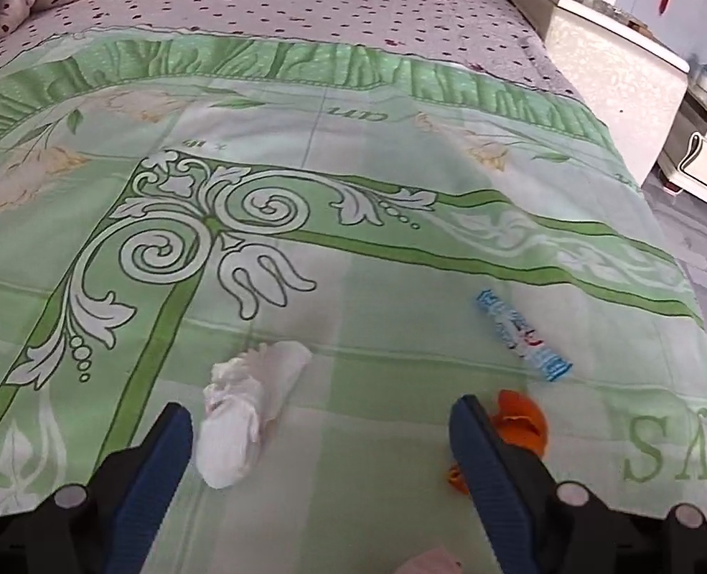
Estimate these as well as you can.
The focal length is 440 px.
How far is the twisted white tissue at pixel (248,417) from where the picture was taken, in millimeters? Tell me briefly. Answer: Close to 184mm.
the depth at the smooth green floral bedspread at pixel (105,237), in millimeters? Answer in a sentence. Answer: It's about 296mm away.
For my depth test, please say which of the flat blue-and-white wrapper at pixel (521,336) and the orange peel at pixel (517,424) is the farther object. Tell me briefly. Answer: the flat blue-and-white wrapper
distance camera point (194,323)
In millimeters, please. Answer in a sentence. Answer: The depth is 262mm.
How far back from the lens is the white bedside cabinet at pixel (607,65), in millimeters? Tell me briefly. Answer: Roughly 915mm from the viewpoint.
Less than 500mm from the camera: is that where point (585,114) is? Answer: no
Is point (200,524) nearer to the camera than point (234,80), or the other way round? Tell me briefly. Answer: Closer: point (200,524)
